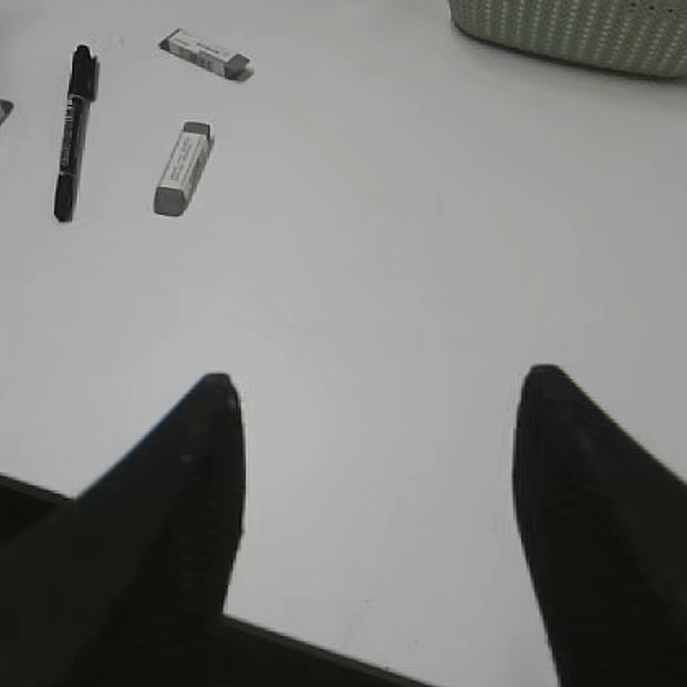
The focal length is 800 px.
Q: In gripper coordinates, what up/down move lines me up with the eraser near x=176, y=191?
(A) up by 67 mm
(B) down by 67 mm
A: (B)
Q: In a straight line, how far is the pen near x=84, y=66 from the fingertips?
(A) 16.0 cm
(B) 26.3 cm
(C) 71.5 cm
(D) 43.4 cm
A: (D)
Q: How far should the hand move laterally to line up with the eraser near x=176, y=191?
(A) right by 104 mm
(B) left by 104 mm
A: (B)
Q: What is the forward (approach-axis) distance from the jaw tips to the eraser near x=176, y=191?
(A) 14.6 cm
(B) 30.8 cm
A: (B)
